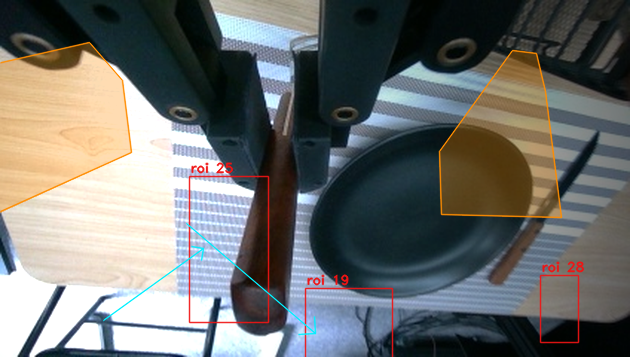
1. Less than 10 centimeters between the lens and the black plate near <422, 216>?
No
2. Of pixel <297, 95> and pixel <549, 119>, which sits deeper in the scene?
Pixel <549, 119>
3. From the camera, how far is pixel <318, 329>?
151.3 centimeters
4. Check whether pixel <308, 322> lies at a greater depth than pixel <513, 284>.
Yes
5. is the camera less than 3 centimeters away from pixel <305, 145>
No
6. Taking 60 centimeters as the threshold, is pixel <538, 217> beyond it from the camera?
No
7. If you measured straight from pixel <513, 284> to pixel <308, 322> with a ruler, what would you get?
120.3 centimeters
